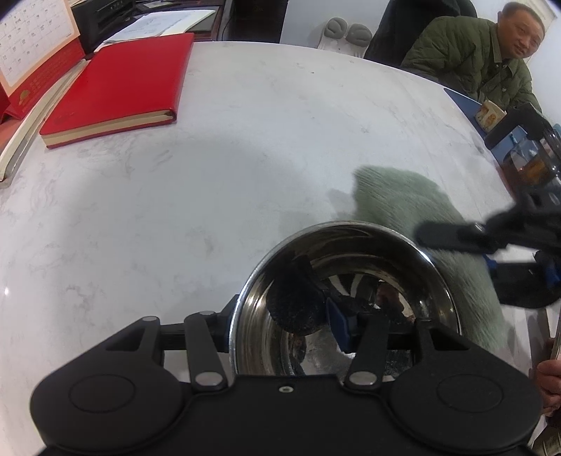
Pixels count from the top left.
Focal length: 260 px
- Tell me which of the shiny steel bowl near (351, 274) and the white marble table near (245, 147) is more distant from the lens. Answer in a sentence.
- From the camera's viewpoint, the farther of the shiny steel bowl near (351, 274) and the white marble table near (245, 147) is the white marble table.
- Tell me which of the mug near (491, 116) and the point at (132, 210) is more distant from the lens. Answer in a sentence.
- From the camera's viewpoint, the farther of the mug near (491, 116) and the point at (132, 210) is the mug near (491, 116).
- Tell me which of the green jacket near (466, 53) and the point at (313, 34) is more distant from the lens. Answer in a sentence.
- From the camera's viewpoint, the farther of the green jacket near (466, 53) and the point at (313, 34) is the point at (313, 34).
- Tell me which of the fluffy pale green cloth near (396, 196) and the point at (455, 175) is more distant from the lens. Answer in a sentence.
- From the camera's viewpoint, the farther of the fluffy pale green cloth near (396, 196) and the point at (455, 175) is the point at (455, 175).
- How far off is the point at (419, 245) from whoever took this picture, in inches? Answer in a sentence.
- The camera is separated from the point at (419, 245) by 5.5 in.
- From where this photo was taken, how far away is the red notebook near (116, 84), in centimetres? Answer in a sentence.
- The distance between the lens and the red notebook near (116, 84) is 22.8 cm.
